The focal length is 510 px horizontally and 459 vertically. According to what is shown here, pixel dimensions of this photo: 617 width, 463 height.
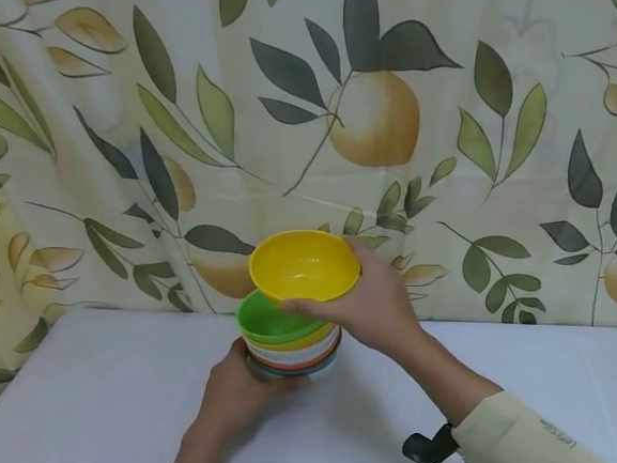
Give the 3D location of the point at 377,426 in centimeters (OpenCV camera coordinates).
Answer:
(7.8, 25.4, 57.6)

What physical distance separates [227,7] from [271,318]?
13.89 inches

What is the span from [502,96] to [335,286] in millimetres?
281

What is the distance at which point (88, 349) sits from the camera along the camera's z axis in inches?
28.18

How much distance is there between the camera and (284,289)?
54.7 centimetres

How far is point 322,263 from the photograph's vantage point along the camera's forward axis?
54.3cm

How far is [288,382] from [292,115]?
33.7 centimetres

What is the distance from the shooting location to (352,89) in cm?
54.3

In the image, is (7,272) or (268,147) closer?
(268,147)

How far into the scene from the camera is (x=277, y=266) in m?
0.546

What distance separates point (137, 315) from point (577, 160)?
64.1 centimetres

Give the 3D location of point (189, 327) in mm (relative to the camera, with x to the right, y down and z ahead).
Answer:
(-172, 157, 777)

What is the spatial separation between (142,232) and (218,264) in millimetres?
100

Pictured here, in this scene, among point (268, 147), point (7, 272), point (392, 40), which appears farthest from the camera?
point (7, 272)

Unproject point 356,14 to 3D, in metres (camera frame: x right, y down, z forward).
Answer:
(0.046, -0.219, 0.499)

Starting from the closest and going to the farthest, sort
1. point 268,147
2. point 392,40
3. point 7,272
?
point 392,40 → point 268,147 → point 7,272

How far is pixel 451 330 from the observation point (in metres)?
0.730

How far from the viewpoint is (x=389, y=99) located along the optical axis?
21.50 inches

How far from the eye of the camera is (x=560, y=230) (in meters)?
0.625

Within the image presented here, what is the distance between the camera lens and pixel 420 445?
43.8 cm

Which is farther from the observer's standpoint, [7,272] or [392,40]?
[7,272]

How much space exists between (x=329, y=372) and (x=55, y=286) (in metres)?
0.416
